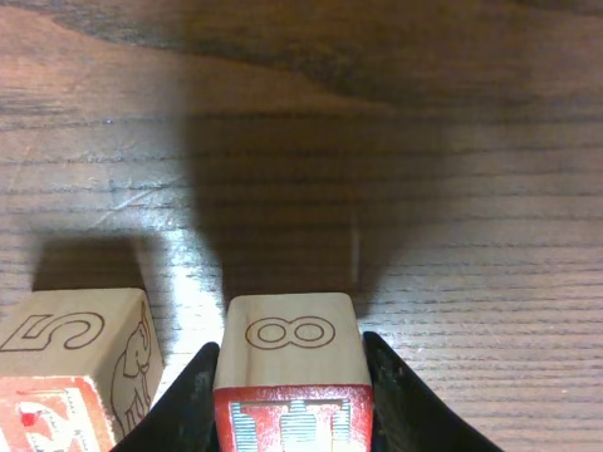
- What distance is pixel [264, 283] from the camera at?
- 10.0 cm
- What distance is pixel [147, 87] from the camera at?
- 8.1 cm
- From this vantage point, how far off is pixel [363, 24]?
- 7.8 cm
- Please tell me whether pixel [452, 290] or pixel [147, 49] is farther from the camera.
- pixel [452, 290]
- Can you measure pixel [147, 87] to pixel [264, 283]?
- 5.1 cm
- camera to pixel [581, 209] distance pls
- 9.5 cm
